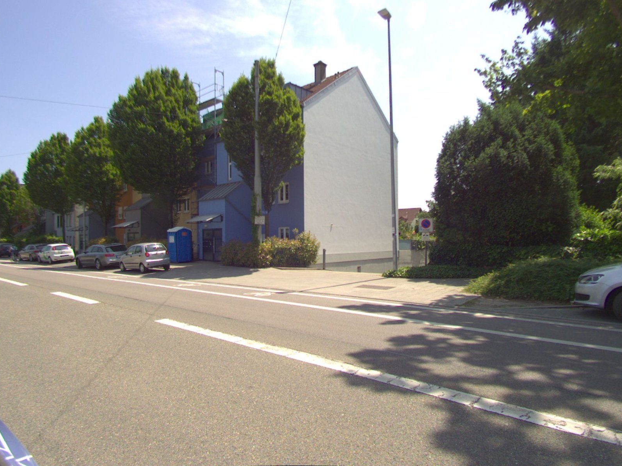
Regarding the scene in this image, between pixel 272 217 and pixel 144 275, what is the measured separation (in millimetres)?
8486

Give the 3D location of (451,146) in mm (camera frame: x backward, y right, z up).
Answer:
(-15342, 5500, 3273)

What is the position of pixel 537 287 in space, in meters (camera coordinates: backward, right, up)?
(-9.90, 5.68, -1.34)

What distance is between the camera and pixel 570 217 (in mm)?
13996

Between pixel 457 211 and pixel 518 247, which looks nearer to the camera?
pixel 518 247

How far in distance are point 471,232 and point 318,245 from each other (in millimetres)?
9638

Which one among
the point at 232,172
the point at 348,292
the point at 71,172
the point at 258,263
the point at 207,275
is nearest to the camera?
the point at 348,292

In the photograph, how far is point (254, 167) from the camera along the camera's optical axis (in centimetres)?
2254

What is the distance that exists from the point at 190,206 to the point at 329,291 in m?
21.9

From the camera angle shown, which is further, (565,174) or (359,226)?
(359,226)

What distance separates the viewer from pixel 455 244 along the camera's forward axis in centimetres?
1558

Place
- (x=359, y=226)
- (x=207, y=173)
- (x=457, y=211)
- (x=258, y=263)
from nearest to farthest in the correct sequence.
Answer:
(x=457, y=211), (x=258, y=263), (x=359, y=226), (x=207, y=173)

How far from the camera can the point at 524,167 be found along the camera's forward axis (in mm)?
13544

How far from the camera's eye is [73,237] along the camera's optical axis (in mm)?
46088

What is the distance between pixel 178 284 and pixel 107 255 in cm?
1075

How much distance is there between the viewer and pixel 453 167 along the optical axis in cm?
1484

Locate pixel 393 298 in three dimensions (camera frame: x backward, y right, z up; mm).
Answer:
(-10418, 2204, -1705)

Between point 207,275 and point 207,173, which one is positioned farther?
point 207,173

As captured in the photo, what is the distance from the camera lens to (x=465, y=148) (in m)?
15.4

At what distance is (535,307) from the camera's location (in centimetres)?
872

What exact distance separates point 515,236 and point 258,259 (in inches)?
454

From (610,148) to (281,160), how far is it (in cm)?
2205

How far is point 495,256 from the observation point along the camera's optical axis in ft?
47.8
